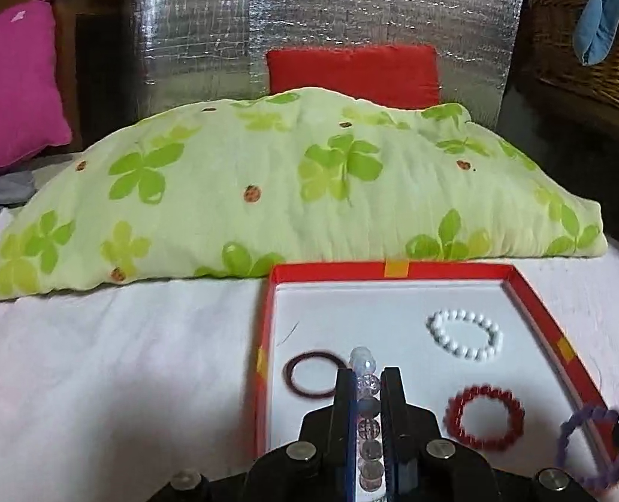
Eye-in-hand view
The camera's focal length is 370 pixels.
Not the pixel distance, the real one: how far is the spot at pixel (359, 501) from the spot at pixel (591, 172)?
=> The Euclidean distance from the spot at pixel (359, 501) to the spot at pixel (591, 172) measures 113 centimetres.
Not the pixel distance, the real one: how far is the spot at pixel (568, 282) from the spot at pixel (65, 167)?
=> The Euclidean distance from the spot at pixel (568, 282) to the spot at pixel (65, 167) measures 73 centimetres.
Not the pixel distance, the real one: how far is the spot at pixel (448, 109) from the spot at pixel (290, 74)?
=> The Euclidean distance from the spot at pixel (448, 109) to the spot at pixel (290, 74) measures 38 centimetres.
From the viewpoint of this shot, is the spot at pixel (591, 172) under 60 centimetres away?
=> no
